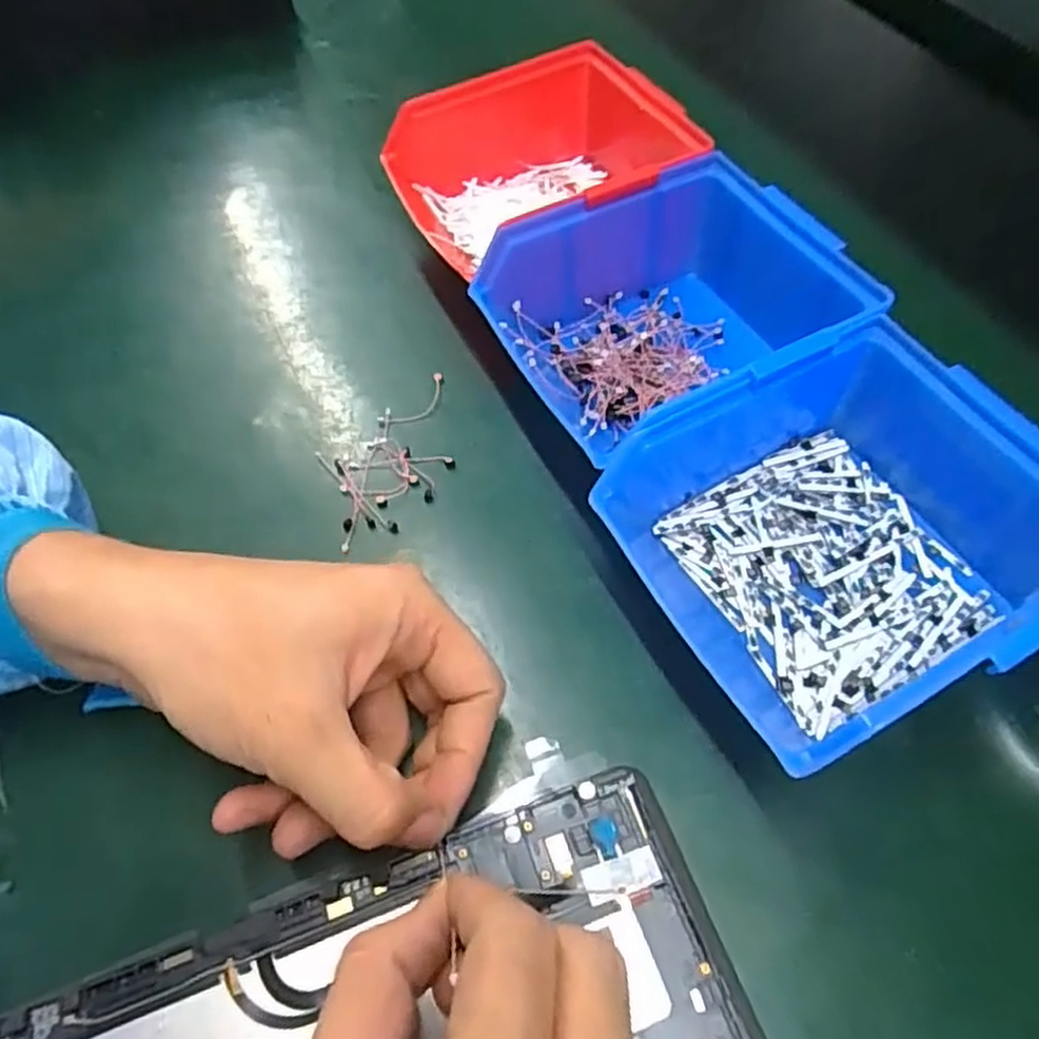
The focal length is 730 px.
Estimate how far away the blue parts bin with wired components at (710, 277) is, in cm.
32.9
